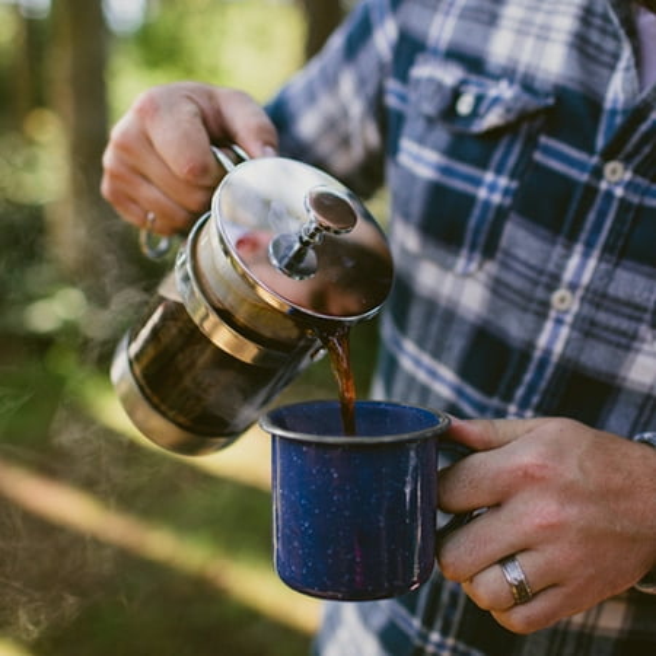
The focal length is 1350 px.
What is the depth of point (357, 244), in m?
0.677
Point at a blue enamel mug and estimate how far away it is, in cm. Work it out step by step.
Location: (354, 497)
Edges: (354, 599), (359, 401)
Apparent span = sqrt((359 - 354)**2 + (599 - 401)**2) = 198 px
Physical span ~ 9.4 cm
Distance from the camera = focal length * physical span / apparent span = 1350 * 9.4 / 198 = 64.1 cm
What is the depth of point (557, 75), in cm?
82.5
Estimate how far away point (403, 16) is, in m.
0.915
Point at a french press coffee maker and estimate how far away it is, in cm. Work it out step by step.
Location: (248, 302)
Edges: (146, 436), (341, 185)
Apparent span = sqrt((341 - 146)**2 + (436 - 185)**2) = 318 px
Physical span ~ 16.2 cm
Distance from the camera = focal length * physical span / apparent span = 1350 * 16.2 / 318 = 68.8 cm
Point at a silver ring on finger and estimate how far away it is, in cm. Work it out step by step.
Location: (516, 579)
Edges: (508, 557), (525, 602)
Apparent span = sqrt((525 - 508)**2 + (602 - 557)**2) = 48 px
Physical span ~ 2.3 cm
Distance from the camera = focal length * physical span / apparent span = 1350 * 2.3 / 48 = 64.7 cm
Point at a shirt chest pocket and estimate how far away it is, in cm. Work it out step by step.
Location: (462, 158)
Edges: (448, 266), (474, 76)
Apparent span = sqrt((474 - 448)**2 + (266 - 76)**2) = 192 px
Physical span ~ 12.2 cm
Distance from the camera = focal length * physical span / apparent span = 1350 * 12.2 / 192 = 85.8 cm
